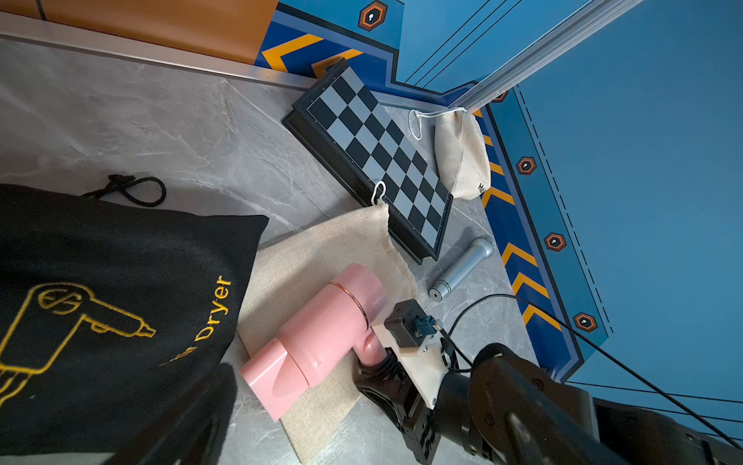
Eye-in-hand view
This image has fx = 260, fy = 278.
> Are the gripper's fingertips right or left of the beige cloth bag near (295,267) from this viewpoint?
Right.
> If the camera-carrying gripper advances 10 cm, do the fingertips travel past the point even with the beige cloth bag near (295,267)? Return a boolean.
False
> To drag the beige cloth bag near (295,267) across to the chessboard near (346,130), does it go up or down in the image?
Up.
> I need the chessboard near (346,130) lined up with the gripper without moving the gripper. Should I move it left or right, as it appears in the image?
Right.
